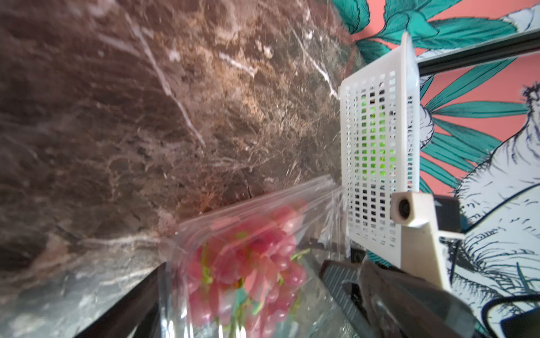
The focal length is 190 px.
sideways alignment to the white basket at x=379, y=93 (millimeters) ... right by 176
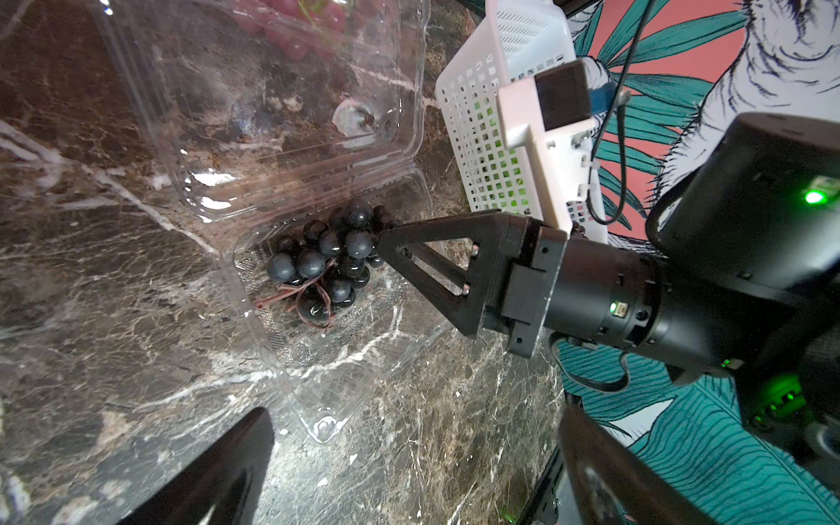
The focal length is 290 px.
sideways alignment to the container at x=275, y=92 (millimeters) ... left by 105
